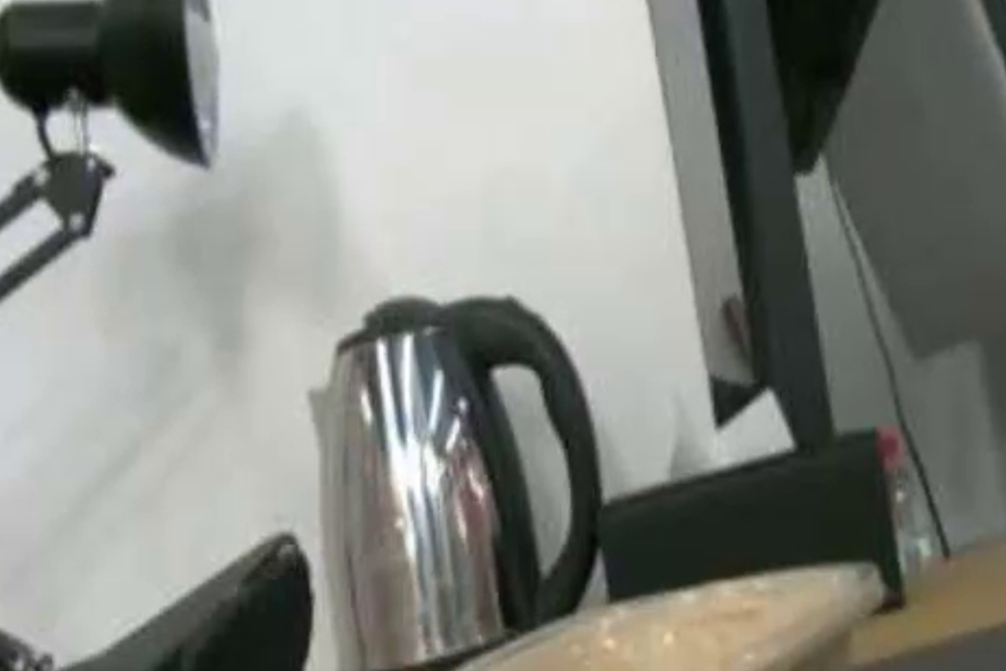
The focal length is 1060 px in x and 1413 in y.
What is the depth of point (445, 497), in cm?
76.8
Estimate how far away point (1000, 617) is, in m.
0.655
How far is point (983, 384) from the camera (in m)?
2.782
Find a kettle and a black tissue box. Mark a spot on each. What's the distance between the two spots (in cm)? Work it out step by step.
Kettle: pixel (434, 578), depth ≈ 76.0 cm
Black tissue box: pixel (804, 506), depth ≈ 76.7 cm
Offset in the image plane ≈ 26.9 cm
Depth offset = 76.7 − 76.0 = 0.7 cm
Distance = √(offset in the image plane² + depth offset²) = √(26.9² + 0.7²) = 26.9 cm
